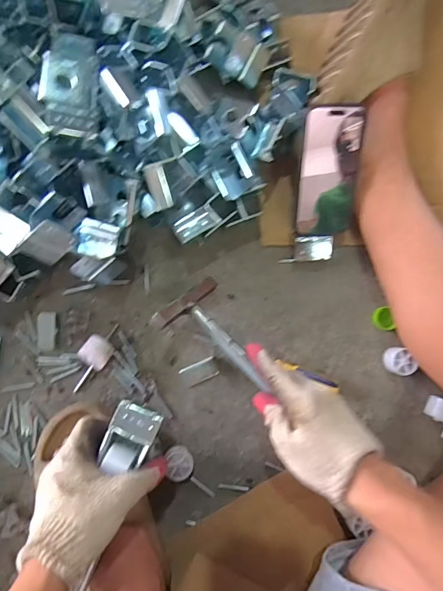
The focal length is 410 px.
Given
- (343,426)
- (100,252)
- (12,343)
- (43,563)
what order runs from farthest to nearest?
(12,343) > (100,252) > (343,426) > (43,563)

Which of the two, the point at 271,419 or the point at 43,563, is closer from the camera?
the point at 43,563

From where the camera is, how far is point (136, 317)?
0.527 metres

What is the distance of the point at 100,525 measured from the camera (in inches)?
13.81

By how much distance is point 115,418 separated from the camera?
1.308 feet

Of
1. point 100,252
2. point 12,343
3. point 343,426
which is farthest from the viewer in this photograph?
point 12,343

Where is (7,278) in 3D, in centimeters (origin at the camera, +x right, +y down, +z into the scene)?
(-23.9, -1.8, 46.3)

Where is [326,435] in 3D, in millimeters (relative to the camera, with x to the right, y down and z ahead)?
(97, 128, 379)

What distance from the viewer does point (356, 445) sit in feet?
1.245

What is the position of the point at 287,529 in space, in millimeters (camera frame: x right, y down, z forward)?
(83, 293, 518)

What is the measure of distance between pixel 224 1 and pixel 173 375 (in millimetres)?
481

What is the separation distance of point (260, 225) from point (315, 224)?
0.231 feet

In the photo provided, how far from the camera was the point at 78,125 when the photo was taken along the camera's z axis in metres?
0.390

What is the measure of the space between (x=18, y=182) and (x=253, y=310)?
310mm

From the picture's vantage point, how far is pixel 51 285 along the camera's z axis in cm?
51.7

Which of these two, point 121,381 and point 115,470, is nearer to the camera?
point 115,470

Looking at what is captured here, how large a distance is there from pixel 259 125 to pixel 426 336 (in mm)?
314

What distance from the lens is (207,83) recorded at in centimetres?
53.5

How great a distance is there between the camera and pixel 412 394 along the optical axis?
0.553m

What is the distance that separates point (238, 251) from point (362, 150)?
190 mm

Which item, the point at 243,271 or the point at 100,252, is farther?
the point at 243,271

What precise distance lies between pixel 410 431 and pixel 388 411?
4.0 cm

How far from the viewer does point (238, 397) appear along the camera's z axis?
532mm
